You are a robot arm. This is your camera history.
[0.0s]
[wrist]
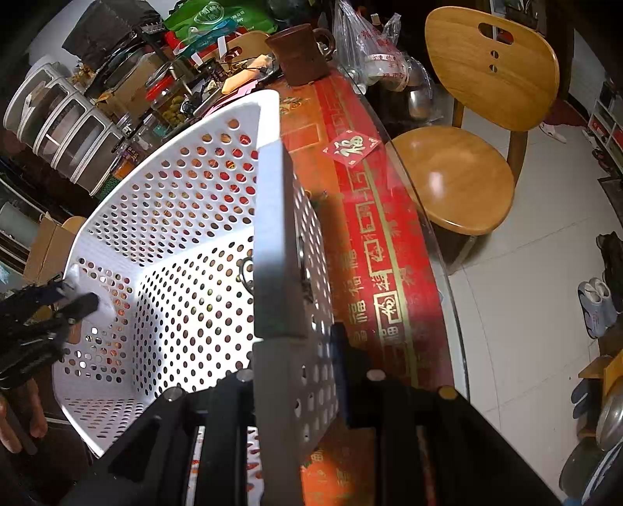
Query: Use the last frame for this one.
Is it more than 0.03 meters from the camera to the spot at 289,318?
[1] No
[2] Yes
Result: 2
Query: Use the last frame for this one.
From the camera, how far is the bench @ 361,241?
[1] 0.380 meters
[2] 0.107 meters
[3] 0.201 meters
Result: 3
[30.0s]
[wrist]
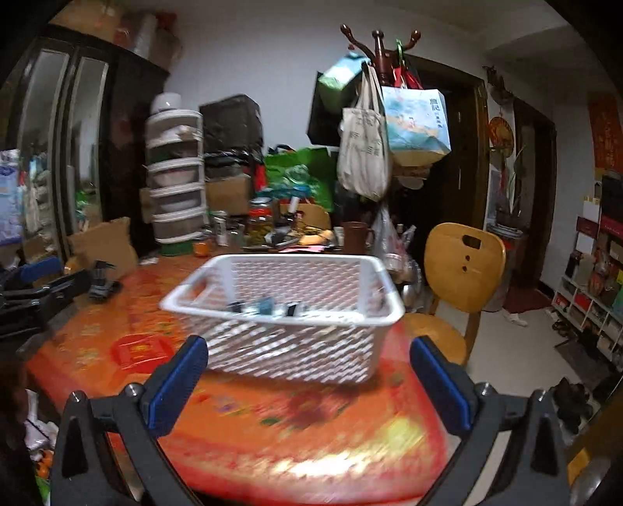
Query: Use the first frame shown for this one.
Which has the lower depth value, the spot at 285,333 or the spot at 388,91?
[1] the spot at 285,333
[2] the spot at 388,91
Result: 1
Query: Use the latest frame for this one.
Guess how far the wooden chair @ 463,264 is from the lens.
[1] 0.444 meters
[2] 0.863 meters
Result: 2
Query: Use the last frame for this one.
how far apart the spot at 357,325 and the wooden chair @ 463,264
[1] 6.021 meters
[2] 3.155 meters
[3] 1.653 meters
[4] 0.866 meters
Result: 4
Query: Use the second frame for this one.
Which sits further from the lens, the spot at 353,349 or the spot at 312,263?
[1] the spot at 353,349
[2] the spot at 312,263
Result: 2
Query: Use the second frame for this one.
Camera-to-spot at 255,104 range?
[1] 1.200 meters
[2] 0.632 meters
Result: 1
